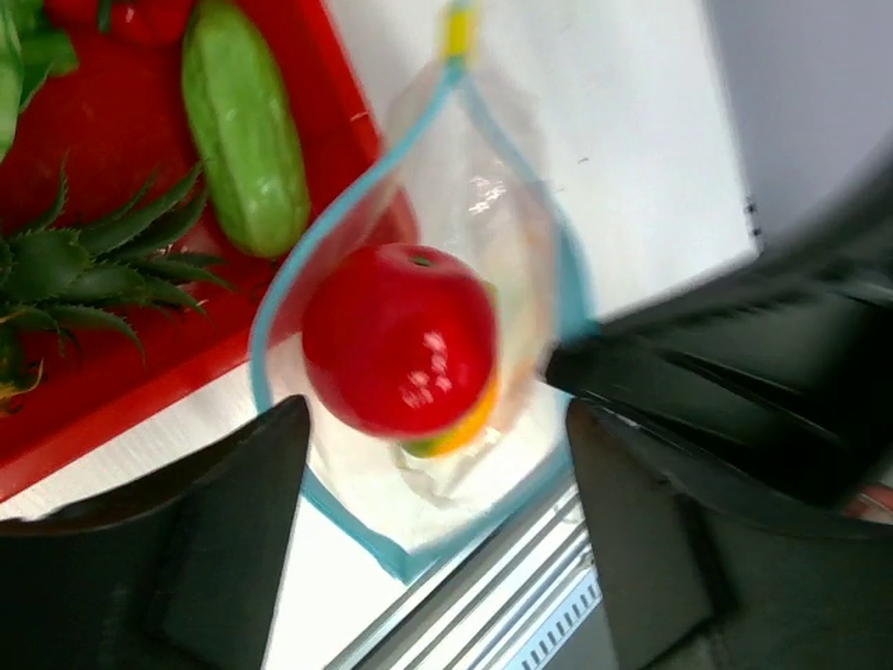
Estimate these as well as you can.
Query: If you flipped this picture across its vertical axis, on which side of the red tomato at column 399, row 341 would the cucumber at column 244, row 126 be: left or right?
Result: Right.
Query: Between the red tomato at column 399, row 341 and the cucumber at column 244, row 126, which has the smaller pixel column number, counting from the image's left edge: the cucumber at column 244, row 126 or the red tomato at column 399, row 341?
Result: The cucumber.
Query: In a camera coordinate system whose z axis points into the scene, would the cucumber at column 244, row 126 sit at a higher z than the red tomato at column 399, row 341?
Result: Yes.
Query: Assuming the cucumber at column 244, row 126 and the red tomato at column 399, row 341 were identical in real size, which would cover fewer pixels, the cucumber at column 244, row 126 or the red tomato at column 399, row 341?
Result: The cucumber.
